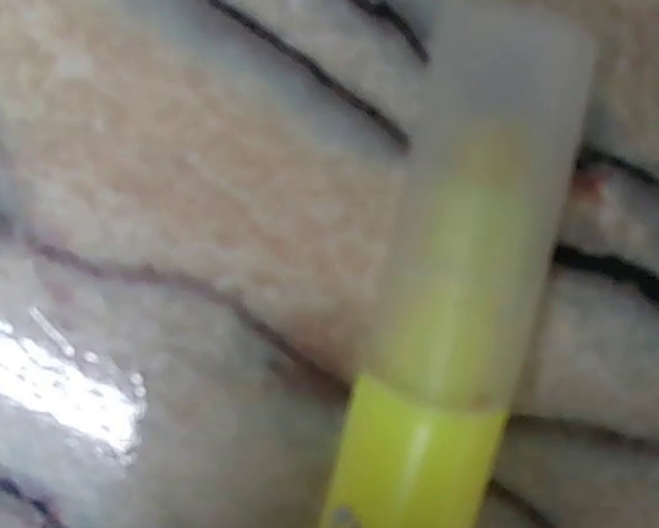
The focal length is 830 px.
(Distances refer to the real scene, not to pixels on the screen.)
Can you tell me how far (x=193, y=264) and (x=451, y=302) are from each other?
0.026m

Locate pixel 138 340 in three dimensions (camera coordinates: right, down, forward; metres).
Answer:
(-0.020, 0.008, 0.085)

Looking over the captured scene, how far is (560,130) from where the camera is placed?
78 mm

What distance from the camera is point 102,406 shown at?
8.7 centimetres

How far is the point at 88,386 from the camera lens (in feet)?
0.284

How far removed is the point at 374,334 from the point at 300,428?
14 millimetres

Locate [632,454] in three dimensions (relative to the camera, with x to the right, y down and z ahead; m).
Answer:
(0.034, 0.022, 0.086)

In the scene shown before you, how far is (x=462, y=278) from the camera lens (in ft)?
0.253

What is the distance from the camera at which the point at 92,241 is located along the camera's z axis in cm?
8.4

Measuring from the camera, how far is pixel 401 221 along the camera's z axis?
8.2 centimetres

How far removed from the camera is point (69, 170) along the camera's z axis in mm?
82

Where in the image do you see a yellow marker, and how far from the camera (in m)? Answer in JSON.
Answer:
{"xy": [413, 490], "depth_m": 0.075}

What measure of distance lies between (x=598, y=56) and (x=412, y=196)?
0.024 metres

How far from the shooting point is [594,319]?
8.4 cm

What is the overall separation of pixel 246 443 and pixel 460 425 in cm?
2.4
